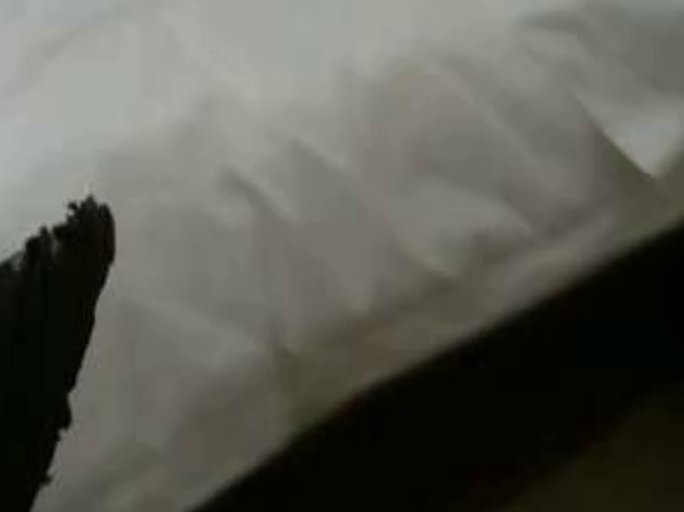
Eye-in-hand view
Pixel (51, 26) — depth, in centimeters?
95.3 cm.
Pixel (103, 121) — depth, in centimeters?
58.1 cm.
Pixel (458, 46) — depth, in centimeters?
63.9 cm.
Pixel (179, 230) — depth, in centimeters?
53.7 cm.
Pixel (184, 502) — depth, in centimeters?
58.8 cm.
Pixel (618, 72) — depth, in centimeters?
63.4 cm.
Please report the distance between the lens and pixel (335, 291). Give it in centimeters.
57.8 cm.
